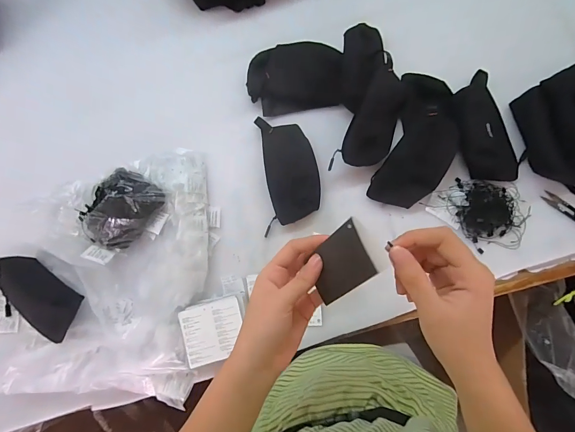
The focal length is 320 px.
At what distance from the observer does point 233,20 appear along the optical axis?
2.294 feet

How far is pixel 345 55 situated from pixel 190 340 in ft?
1.880

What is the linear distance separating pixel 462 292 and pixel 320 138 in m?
0.430

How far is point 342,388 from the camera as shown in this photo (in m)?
0.411

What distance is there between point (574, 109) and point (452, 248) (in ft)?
1.778

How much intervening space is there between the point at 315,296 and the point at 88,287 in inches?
17.06

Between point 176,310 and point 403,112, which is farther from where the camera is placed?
point 403,112

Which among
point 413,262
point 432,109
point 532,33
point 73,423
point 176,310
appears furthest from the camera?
point 73,423

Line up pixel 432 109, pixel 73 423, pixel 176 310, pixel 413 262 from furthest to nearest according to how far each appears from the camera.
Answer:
1. pixel 73 423
2. pixel 432 109
3. pixel 176 310
4. pixel 413 262

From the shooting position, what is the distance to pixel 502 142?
0.587 meters

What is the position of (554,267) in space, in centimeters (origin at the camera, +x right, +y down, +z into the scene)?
(47.5, 9.2, 57.2)

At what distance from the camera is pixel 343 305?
1.886ft

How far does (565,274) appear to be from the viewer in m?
0.573

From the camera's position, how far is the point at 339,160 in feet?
1.916

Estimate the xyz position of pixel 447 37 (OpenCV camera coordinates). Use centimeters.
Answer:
(35.9, -40.0, 72.0)

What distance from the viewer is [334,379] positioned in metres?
0.432

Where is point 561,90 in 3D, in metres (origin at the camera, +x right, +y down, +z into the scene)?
(0.491, -0.225, 0.576)

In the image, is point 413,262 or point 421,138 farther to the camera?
point 421,138

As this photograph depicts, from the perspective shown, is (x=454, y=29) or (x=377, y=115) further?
(x=454, y=29)

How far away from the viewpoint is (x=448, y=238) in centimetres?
24.2

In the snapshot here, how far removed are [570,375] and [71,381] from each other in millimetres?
936

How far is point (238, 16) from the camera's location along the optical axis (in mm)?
697

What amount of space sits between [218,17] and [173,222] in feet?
1.521
